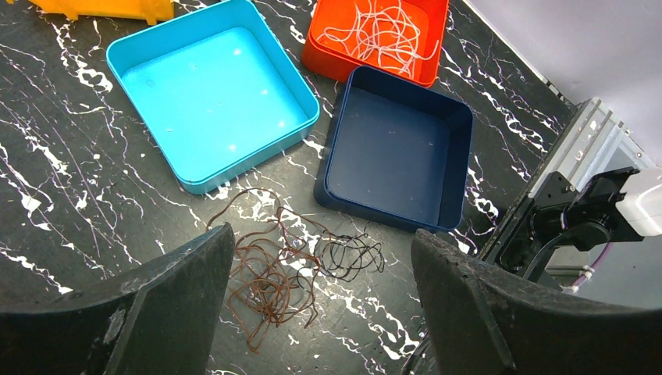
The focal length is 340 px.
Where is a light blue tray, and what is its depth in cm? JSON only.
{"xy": [215, 86], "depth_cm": 43.8}
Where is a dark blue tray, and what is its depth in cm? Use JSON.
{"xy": [392, 172], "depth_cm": 47.6}
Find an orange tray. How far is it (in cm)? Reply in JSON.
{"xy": [327, 58], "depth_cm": 44.5}
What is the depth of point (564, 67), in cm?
60.0
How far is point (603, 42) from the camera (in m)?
0.54
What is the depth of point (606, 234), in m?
0.40
